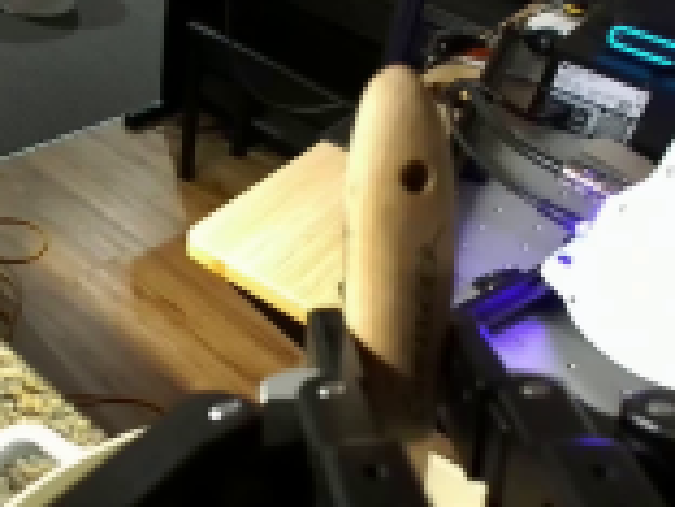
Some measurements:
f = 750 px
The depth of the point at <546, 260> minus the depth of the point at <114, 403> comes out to -88 cm.
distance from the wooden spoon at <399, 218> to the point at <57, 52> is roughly 288 cm
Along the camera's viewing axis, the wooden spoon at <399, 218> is 15 cm out.
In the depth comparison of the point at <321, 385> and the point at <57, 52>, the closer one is the point at <321, 385>.
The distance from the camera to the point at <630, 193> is 55 cm.
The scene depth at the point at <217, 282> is 193 cm.
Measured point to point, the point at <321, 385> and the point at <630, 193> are 47 cm apart.
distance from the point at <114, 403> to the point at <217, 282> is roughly 48 cm
